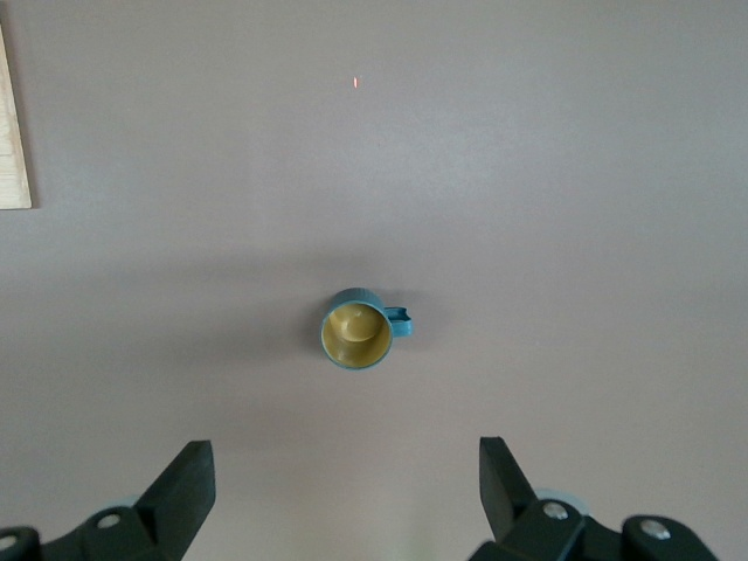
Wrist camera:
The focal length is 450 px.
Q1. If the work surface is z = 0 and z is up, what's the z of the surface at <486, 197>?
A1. It's 0.0 cm up.

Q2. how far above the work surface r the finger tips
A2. I'd estimate 43.6 cm.

